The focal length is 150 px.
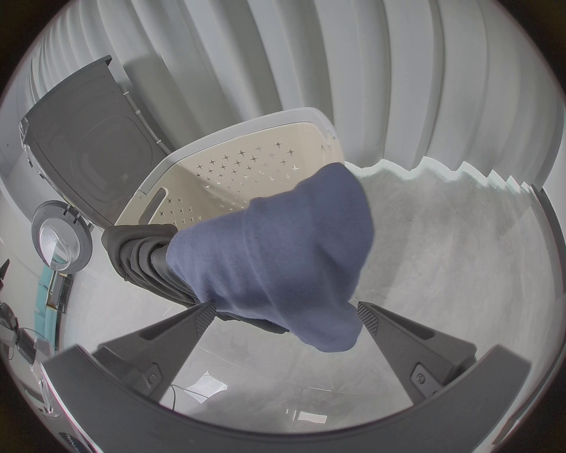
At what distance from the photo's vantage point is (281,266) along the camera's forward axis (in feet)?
0.255

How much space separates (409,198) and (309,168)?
1.442 ft

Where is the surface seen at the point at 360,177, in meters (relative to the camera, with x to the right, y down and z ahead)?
(0.322, -0.199, 0.580)

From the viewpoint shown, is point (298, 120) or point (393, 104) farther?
point (393, 104)

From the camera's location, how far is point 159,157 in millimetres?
484

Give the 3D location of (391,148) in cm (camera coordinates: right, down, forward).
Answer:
(43.8, -31.1, 50.3)

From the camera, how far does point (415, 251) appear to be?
0.356 metres

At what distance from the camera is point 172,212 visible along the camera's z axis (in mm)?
327

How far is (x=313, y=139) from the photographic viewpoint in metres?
0.226

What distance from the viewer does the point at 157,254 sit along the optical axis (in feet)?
0.483

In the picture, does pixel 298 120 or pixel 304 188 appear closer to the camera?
pixel 304 188

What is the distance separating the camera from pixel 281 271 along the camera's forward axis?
0.078 m

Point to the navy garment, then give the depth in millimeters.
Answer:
[278,248], 77 millimeters

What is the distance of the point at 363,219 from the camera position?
0.259 ft

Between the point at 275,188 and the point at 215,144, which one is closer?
the point at 215,144

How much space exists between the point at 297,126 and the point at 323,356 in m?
0.485

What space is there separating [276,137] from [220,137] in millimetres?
118

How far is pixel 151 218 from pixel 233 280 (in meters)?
0.327
